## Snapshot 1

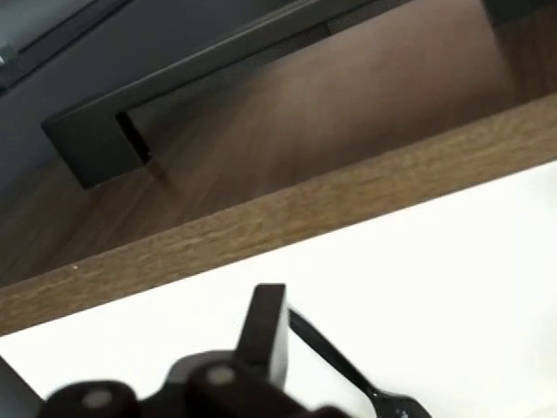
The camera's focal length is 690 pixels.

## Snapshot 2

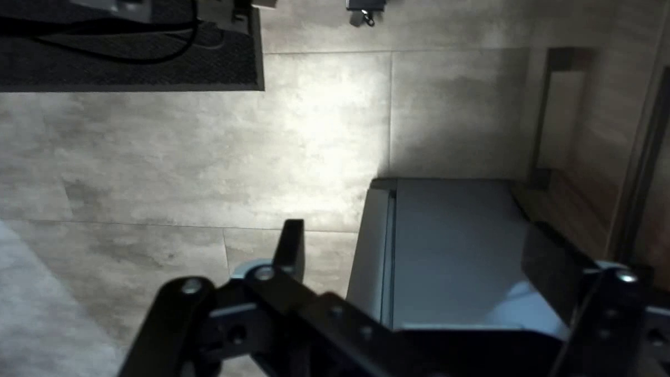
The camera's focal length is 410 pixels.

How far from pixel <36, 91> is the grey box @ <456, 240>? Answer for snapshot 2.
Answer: 42.5 inches
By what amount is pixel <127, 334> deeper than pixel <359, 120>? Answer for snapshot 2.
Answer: 15.0 inches
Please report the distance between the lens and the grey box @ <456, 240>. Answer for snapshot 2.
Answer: 27.5 inches
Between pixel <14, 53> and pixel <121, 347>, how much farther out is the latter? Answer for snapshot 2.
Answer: 13.6 inches
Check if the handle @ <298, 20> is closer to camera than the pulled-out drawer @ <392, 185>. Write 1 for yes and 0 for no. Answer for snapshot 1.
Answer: 0
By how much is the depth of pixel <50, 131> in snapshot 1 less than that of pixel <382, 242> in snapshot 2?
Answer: 16.2 inches
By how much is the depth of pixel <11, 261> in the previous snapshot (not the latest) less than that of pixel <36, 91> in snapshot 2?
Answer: 30.1 inches
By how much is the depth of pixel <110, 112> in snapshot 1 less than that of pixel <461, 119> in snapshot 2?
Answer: 24.5 inches
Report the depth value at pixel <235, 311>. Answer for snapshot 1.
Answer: 14.8 inches
